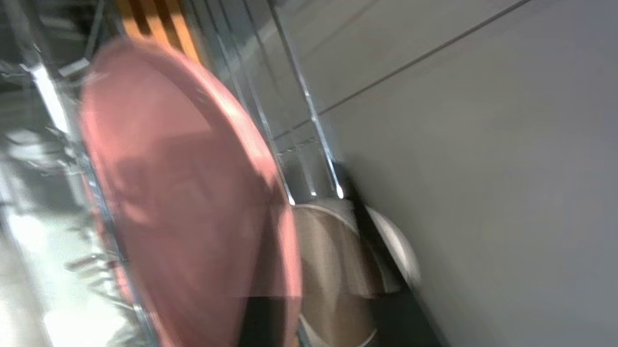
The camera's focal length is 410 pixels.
the surface at (586, 254) camera range: 31.6 centimetres
the surface at (158, 17)/the surface at (586, 307) farther from lens: the surface at (586, 307)
camera-to-surface at (593, 166) distance: 30.1 centimetres
the surface at (596, 310) depth (from camera): 31.8 centimetres
